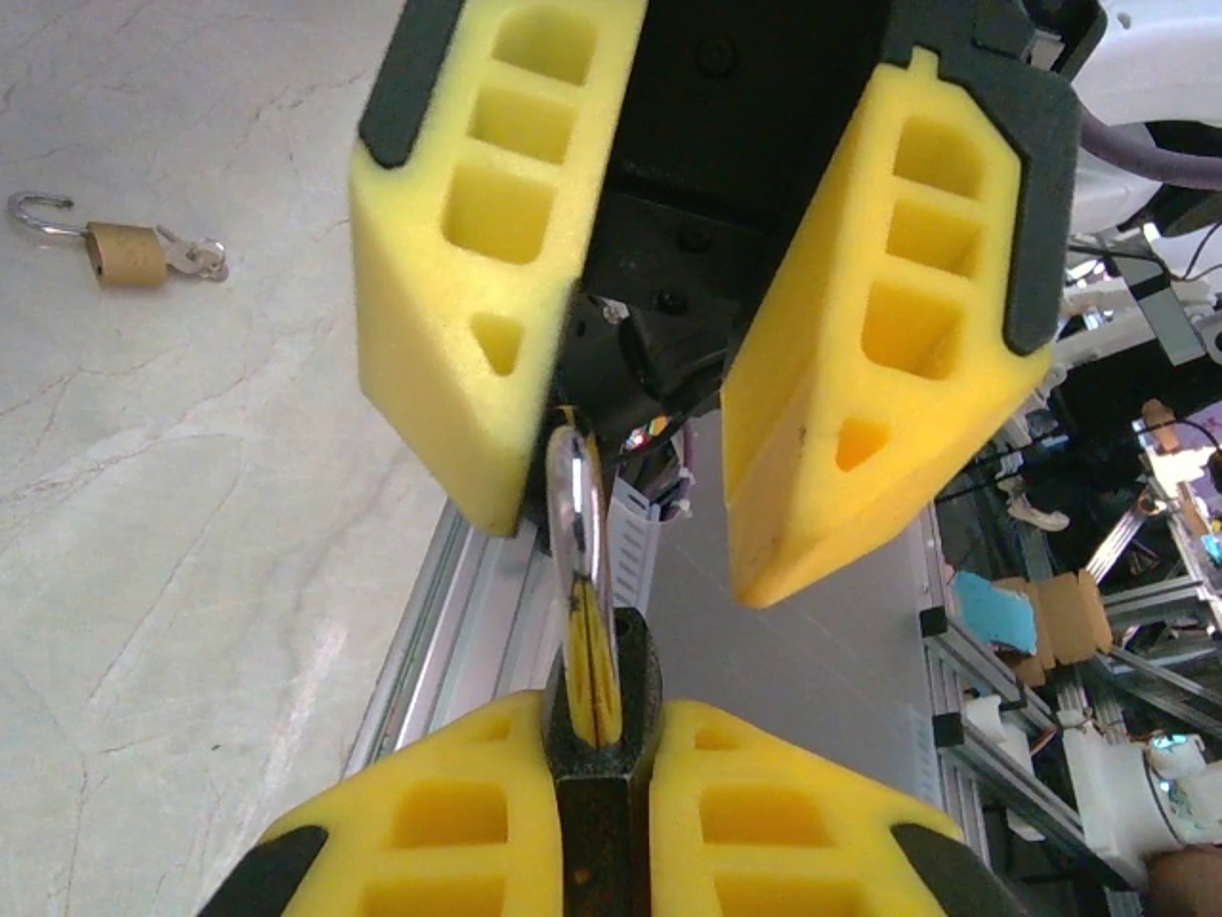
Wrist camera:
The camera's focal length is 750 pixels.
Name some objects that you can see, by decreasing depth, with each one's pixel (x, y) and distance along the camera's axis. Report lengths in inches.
cardboard box: [1072, 606], 113.6 in
brass padlock: [119, 253], 11.8 in

